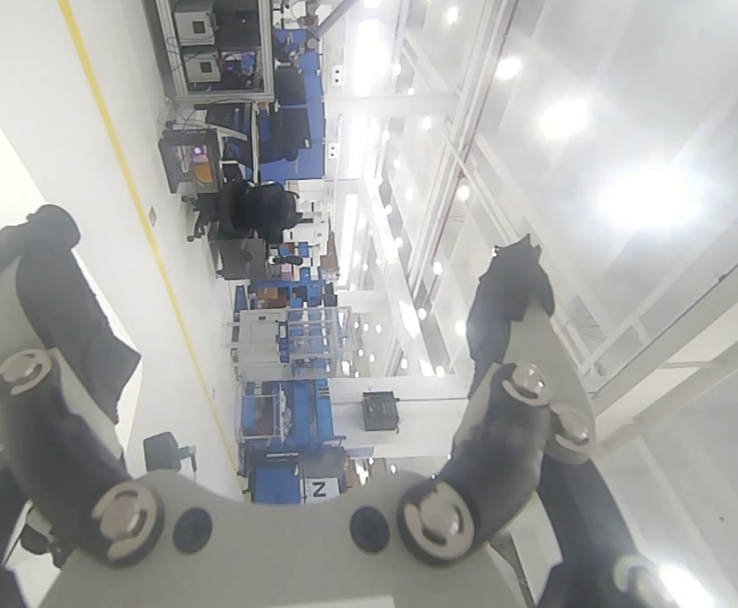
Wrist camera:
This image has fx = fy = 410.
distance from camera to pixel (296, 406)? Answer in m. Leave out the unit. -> 7.342
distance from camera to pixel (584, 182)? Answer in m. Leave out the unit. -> 5.436
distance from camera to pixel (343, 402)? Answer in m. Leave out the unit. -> 7.832
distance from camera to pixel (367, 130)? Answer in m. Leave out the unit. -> 6.825
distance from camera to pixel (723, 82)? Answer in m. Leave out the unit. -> 3.932
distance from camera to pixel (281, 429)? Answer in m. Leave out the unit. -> 7.126
